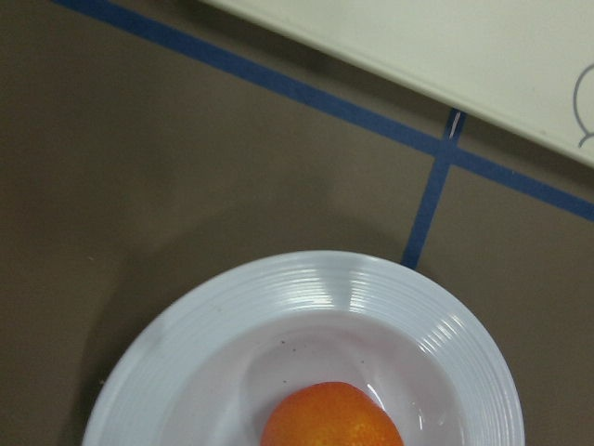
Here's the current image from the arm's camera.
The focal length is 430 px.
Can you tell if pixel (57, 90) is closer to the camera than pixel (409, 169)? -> yes
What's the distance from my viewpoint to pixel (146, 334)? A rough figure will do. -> About 18 cm from the camera.
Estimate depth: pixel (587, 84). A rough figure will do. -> Roughly 25 cm from the viewpoint.
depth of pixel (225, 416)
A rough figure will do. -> Close to 22 cm.
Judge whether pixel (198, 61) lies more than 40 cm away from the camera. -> no
